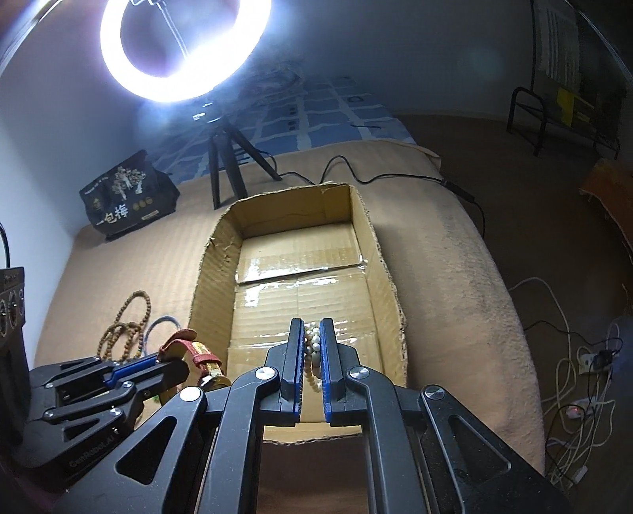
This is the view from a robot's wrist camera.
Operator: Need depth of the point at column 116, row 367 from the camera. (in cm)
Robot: 11.6 cm
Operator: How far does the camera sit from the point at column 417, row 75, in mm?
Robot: 1085 mm
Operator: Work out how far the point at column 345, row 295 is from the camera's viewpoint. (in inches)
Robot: 10.0 in
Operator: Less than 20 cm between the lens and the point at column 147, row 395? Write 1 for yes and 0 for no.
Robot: 1
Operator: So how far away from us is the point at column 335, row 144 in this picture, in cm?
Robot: 47.5 cm
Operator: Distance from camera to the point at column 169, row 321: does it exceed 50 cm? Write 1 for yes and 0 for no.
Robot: 0
